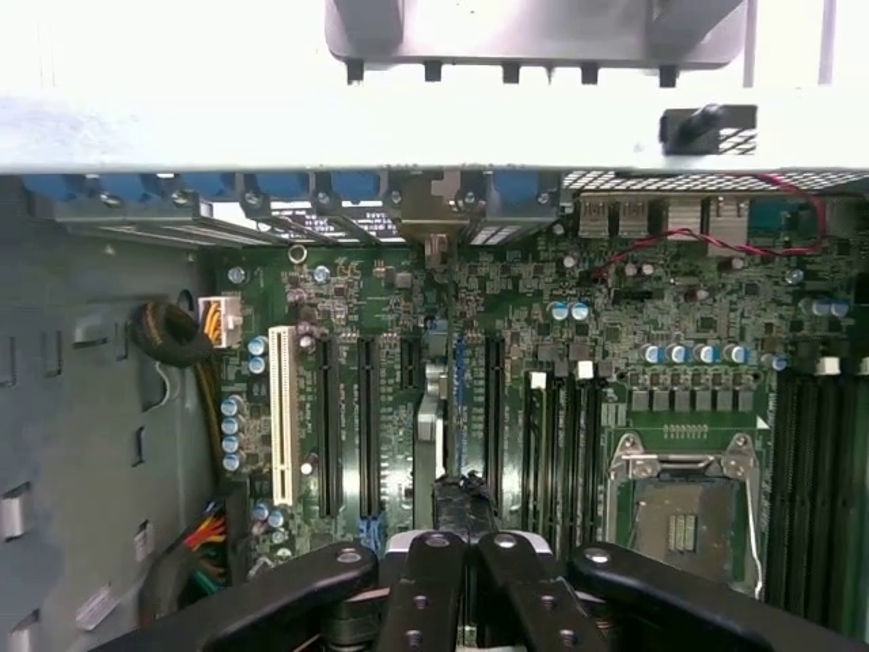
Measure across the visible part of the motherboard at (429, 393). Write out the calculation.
Real size ≈ 27.6 cm
Edges: (223, 383), (781, 411)
Size in pixels = sqrt((781 - 223)^2 + (411 - 383)^2) = 559 px
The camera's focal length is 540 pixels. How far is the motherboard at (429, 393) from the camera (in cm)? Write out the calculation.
Depth = focal length * real size / size in pixels = 540 * 27.6 / 559 = 26.7 cm
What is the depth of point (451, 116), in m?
0.11
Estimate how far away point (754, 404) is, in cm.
26.2
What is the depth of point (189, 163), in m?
0.11
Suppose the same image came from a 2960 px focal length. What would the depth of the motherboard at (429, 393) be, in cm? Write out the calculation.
Depth = focal length * real size / size in pixels = 2960 * 27.6 / 559 = 146.1 cm
